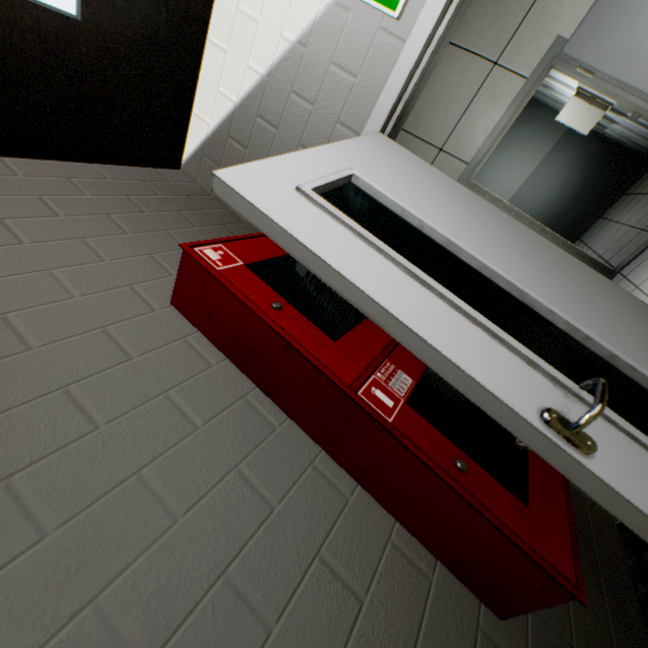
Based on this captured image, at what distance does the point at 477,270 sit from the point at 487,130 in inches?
156

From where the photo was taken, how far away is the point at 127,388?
101 centimetres

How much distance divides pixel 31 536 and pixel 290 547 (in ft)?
1.93

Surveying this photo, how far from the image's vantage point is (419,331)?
780 millimetres

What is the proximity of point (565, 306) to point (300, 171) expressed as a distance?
38.6 inches

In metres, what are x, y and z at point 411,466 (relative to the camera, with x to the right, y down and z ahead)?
(0.27, 0.43, 0.99)

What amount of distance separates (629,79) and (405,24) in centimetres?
342

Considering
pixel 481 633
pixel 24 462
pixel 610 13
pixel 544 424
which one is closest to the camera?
pixel 544 424

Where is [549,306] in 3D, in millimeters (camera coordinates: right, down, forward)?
(700, -56, 1008)

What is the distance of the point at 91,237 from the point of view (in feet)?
4.68

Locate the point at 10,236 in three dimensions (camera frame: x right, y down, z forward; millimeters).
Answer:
(-1189, -334, 1231)

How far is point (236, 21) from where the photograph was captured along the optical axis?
5.87 feet

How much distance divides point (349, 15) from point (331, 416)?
5.88ft

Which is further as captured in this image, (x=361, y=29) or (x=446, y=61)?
(x=446, y=61)

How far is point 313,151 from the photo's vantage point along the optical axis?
1206 mm

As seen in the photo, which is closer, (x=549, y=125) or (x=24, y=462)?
(x=24, y=462)

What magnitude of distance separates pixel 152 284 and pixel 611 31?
15.6ft

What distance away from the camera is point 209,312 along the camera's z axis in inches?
48.8

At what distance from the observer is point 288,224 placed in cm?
88

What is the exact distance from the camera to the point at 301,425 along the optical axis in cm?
118

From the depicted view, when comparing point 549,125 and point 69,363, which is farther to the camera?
point 549,125

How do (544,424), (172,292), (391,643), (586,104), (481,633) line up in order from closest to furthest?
(544,424) → (391,643) → (481,633) → (172,292) → (586,104)

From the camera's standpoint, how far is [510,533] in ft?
2.94
